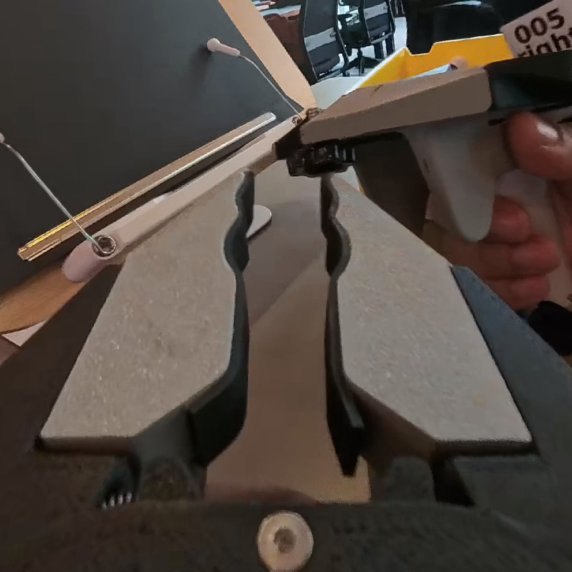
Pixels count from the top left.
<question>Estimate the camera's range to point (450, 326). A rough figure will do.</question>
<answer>8 cm</answer>
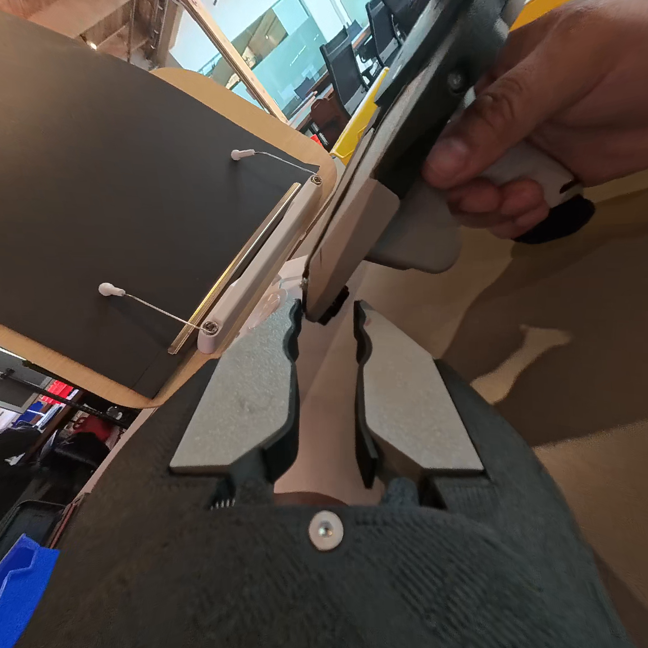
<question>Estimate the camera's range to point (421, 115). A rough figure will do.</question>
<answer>10 cm</answer>
